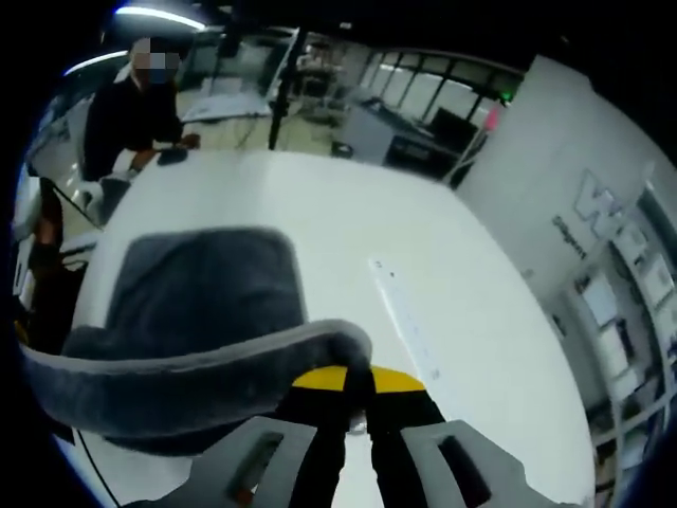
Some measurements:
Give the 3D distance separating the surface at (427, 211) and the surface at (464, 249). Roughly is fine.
170 mm
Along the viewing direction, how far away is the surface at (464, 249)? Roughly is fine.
607 mm
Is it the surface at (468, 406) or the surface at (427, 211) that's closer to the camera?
The surface at (468, 406)
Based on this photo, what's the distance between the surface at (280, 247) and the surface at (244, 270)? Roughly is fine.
77 mm
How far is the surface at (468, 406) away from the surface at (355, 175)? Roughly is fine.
671 mm
